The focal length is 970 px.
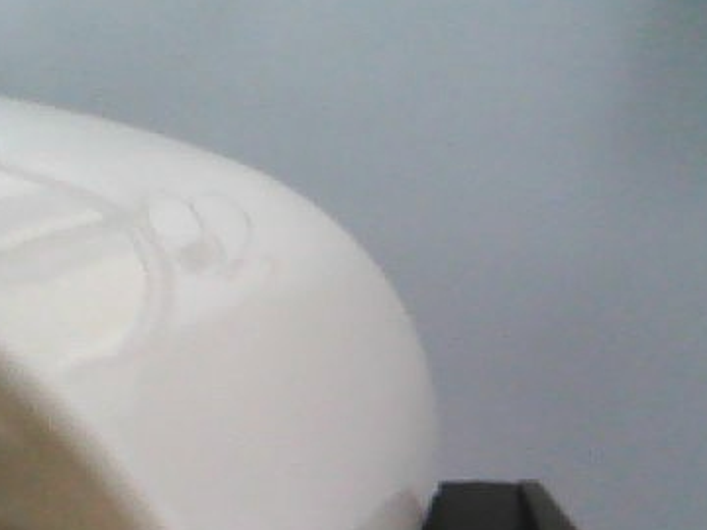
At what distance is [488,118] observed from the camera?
5.271 feet

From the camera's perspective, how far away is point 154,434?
0.270ft

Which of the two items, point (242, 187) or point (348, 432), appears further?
point (242, 187)

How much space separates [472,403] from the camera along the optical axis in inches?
49.79

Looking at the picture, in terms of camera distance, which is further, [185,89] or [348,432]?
[185,89]

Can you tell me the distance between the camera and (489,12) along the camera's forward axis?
1.788 metres

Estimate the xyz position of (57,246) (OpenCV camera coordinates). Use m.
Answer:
(-0.029, -0.002, 0.096)

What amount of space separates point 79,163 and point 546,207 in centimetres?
138.5

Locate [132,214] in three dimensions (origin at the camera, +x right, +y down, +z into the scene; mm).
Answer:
(-24, -5, 106)

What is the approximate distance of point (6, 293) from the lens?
0.085 metres

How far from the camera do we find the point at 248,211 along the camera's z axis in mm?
121

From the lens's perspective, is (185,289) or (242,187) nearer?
(185,289)

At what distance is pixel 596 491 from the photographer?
115.1 centimetres

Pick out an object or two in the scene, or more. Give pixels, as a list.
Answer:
- white bin (89, 440)

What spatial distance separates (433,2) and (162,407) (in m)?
1.832

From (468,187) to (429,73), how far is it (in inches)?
11.57

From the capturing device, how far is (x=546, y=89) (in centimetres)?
162.3

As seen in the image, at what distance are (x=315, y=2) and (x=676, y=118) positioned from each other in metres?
0.753
